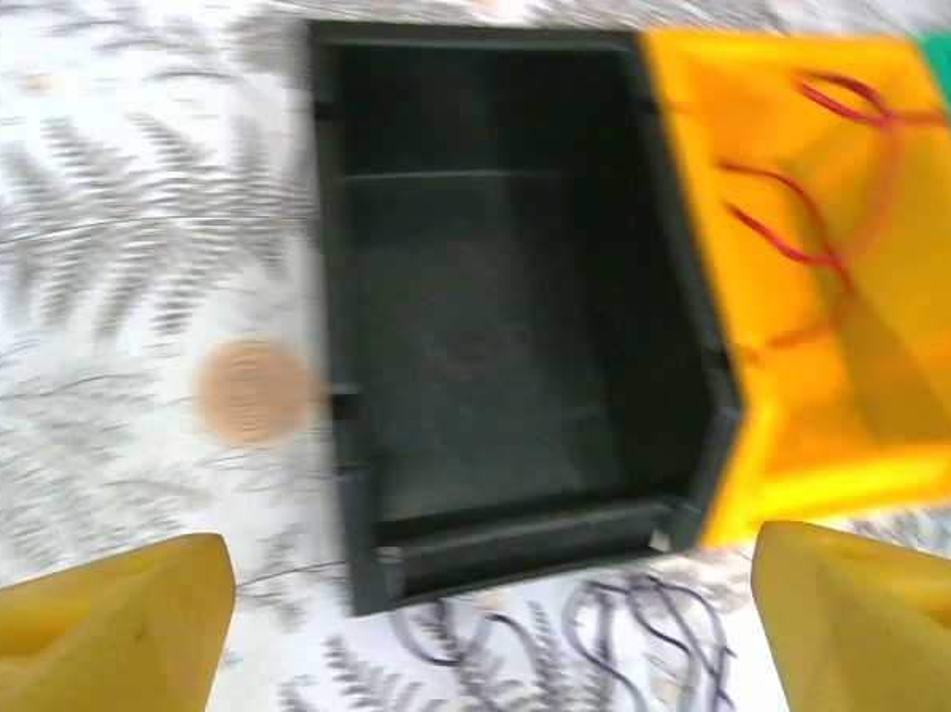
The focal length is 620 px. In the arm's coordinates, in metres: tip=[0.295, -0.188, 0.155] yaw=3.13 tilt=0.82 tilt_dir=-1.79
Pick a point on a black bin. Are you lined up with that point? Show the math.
Black bin: pixel (487, 377)
Going straight down, the gripper lands at: (417, 558)
Gap right in the image ≈ 0.031 m
Gap up in the image ≈ 0.068 m
Image right, in the arm's axes = (cos(yaw), sin(yaw)) = (cos(3.13), sin(3.13)) = (-1.000, 0.012)
Image up, in the arm's axes = (-sin(yaw), cos(yaw)) = (-0.012, -1.000)
Move = gap right × image right + gap up × image up = 0.031 × (-1.000, 0.012) + 0.068 × (-0.012, -1.000) = (-0.032, -0.068) m
Goal = tip + move = (0.295, -0.188) + (-0.032, -0.068) = (0.263, -0.256) m
Distance to move = √((-0.032)² + (-0.068)²) = 0.075 m
Lined up (within 0.02 m)? 0.075 ≥ 0.02, so no
